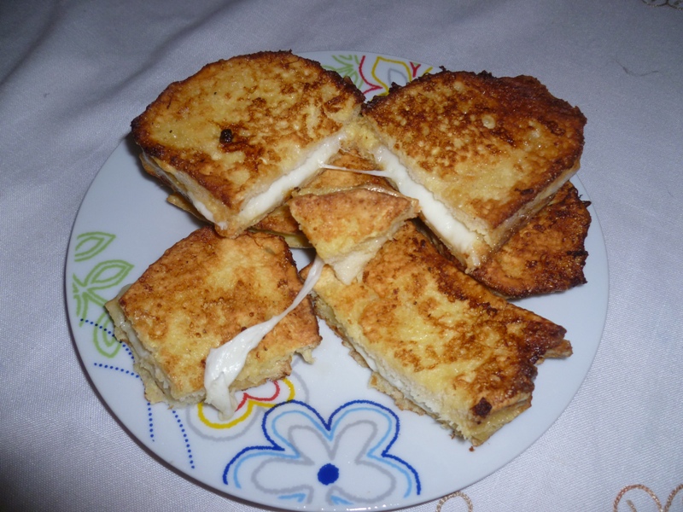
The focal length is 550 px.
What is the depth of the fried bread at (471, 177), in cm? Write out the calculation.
Edge pixels: (372, 98), (504, 242)
True span: about 8.8 cm
Span in the image = sqrt((504 - 372)^2 + (242 - 98)^2) = 195 px
Depth = focal length * true span / span in the image = 550 * 8.8 / 195 = 24.8 cm
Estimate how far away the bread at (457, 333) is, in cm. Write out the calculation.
Edge pixels: (326, 266), (529, 407)
True span: about 10.5 cm
Span in the image = sqrt((529 - 326)^2 + (407 - 266)^2) = 247 px
Depth = focal length * true span / span in the image = 550 * 10.5 / 247 = 23.4 cm
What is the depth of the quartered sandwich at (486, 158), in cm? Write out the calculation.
Edge pixels: (373, 98), (502, 244)
True span: about 8.8 cm
Span in the image = sqrt((502 - 373)^2 + (244 - 98)^2) = 195 px
Depth = focal length * true span / span in the image = 550 * 8.8 / 195 = 24.8 cm
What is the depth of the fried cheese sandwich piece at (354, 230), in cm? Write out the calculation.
Edge pixels: (415, 200), (338, 279)
True span: about 4.5 cm
Span in the image = sqrt((415 - 338)^2 + (279 - 200)^2) = 110 px
Depth = focal length * true span / span in the image = 550 * 4.5 / 110 = 22.5 cm
